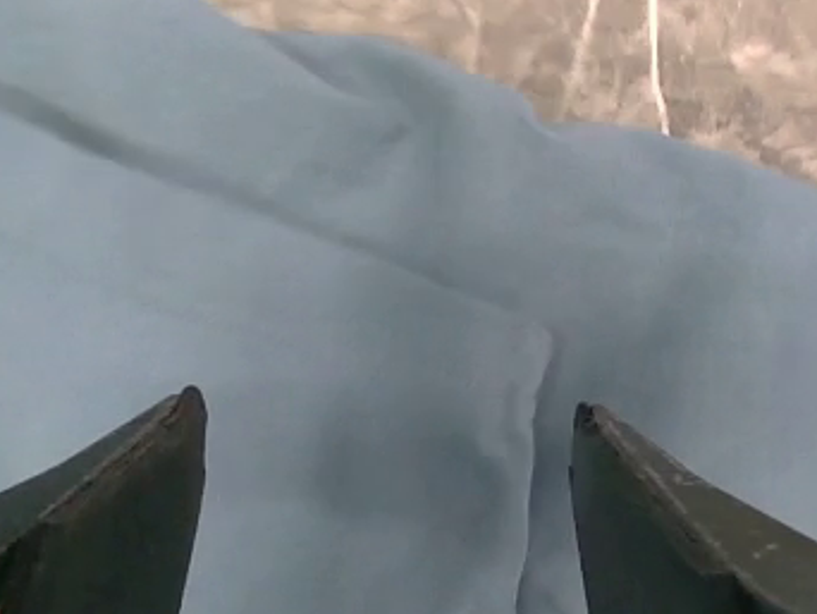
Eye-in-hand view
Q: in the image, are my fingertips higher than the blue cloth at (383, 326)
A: No.
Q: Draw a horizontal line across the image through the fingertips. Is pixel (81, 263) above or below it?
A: In the image, pixel (81, 263) is above the fingertips.
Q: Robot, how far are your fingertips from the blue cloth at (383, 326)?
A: That's about 79 mm.
